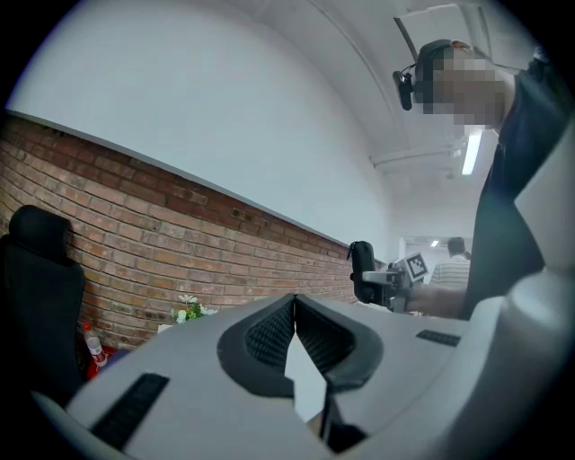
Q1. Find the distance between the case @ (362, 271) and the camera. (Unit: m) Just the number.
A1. 0.313

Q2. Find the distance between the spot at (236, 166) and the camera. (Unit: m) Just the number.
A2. 0.543

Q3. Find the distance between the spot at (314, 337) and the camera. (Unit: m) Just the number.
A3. 0.080

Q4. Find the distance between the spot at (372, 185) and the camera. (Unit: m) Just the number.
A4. 1.706

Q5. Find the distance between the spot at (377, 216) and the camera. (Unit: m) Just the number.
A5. 1.863

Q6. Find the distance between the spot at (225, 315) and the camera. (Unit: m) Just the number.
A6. 0.073

